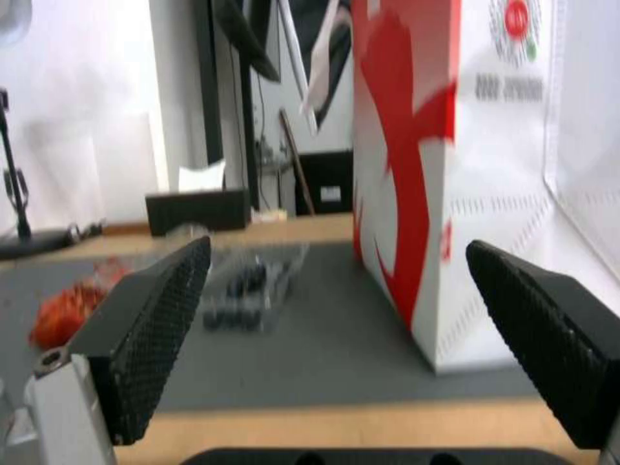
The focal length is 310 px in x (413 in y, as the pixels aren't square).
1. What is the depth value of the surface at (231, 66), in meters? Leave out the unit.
1.214
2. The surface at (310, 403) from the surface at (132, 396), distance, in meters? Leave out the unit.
0.177
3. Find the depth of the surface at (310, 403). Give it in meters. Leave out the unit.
0.231
